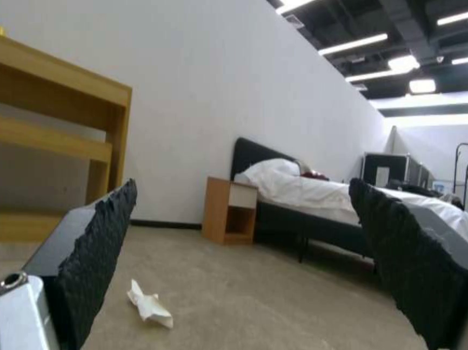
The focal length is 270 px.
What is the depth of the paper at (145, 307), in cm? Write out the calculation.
Actual size ≈ 7.3 cm
Opposite edges: (139, 312), (157, 300)
Size in the image = √((157 - 139)² + (312 - 300)²) = 22 px
Distance = focal length · actual size / size in the image = 270 · 7.3 / 22 = 89.6 cm
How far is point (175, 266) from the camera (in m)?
1.55
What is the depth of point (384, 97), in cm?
769.6
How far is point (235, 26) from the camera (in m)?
2.81
